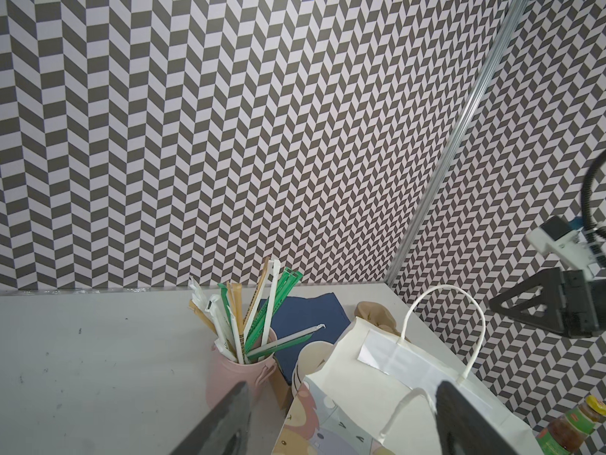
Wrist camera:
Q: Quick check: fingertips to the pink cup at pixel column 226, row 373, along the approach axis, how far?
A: 7.6 in.
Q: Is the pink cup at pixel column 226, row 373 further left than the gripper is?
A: Yep.
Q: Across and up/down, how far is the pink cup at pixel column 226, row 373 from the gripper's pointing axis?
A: 6.1 in left, 9.5 in down.
